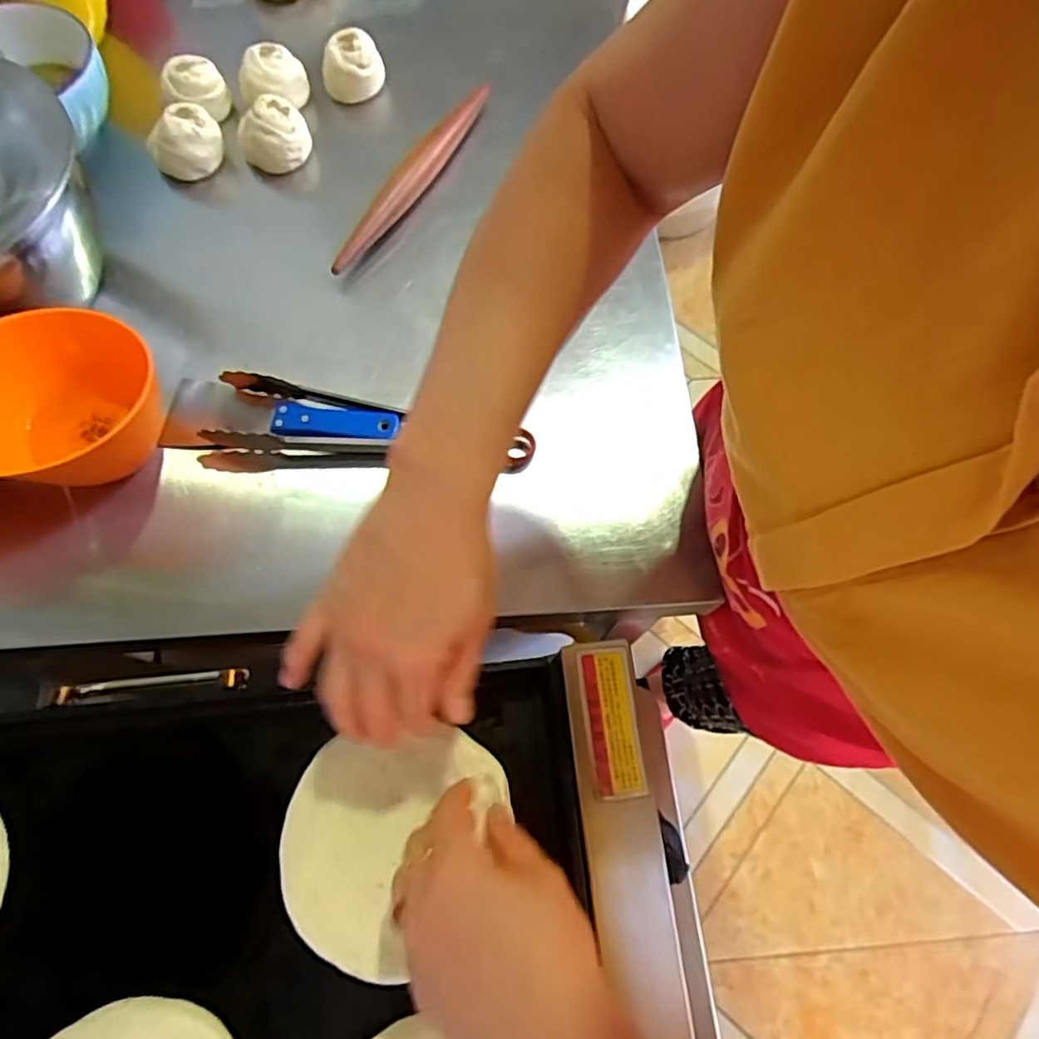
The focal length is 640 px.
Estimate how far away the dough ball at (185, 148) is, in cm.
66.4
